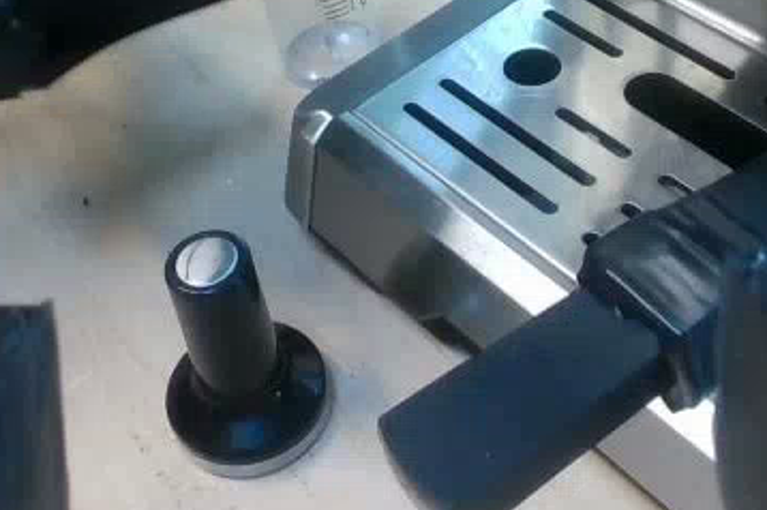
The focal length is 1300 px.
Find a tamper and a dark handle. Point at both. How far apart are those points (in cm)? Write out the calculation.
Tamper: pixel (251, 384), depth ~ 38.6 cm
Dark handle: pixel (523, 408), depth ~ 21.4 cm
Difference in the image plane ~ 7.0 cm
Depth difference = 38.6 - 21.4 = 17.2 cm
Distance = sqrt(difference in the image plane**2 + depth difference**2) = sqrt(7.0**2 + 17.2**2) = 18.6 cm
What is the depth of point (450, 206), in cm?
38.8
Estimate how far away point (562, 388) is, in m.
0.216
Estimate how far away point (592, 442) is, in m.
0.216
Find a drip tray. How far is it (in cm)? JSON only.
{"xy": [560, 101], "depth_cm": 41.6}
